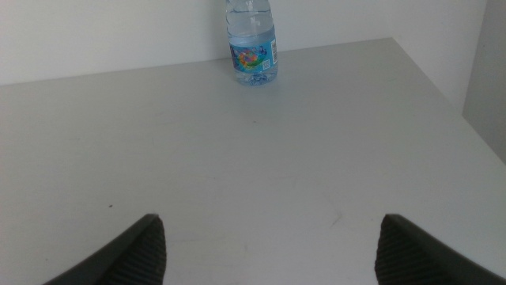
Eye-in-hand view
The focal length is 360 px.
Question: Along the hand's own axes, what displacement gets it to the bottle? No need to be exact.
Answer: 12 mm left, 53 mm up, 396 mm forward

